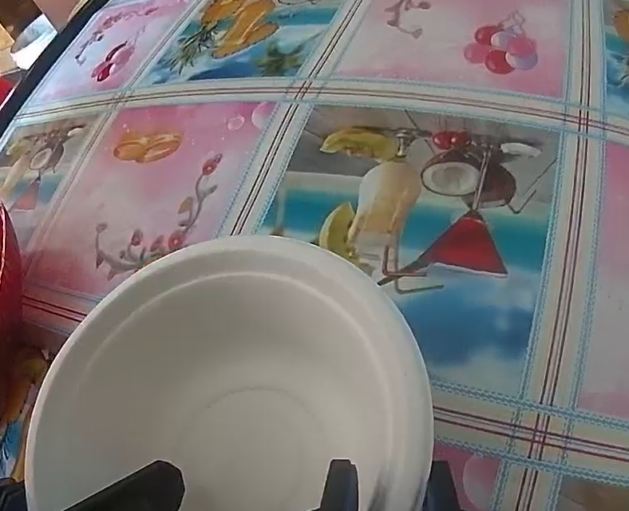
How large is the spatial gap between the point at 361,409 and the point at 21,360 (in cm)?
20.1

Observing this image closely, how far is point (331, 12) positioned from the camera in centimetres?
29.9

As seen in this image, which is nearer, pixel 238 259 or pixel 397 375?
pixel 397 375

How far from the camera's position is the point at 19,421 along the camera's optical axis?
8.48 inches

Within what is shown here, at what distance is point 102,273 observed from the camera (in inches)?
9.51

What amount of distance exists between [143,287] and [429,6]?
238mm

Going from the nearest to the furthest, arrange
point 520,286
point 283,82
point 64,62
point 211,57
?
1. point 520,286
2. point 283,82
3. point 211,57
4. point 64,62

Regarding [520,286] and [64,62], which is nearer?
[520,286]

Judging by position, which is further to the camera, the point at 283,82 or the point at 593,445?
the point at 283,82

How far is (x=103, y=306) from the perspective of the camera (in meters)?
0.161

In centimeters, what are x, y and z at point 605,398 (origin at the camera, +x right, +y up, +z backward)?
(10.2, -4.7, -14.6)

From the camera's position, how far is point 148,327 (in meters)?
0.166

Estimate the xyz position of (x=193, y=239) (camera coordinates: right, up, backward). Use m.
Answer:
(-0.058, 0.009, -0.232)

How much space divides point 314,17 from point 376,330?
0.814 ft

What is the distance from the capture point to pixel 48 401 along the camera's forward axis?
0.145 m

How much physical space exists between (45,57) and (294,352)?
43.6 centimetres

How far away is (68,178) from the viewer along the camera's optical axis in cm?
29.4

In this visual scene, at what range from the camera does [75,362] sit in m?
0.154

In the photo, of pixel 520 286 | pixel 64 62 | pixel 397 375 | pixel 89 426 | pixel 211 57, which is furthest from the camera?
pixel 64 62

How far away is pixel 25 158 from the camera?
331 mm

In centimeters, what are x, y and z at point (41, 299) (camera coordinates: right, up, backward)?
(-15.7, -1.7, -25.0)

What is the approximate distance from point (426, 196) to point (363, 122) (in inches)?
2.20

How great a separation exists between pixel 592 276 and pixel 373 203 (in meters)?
0.096
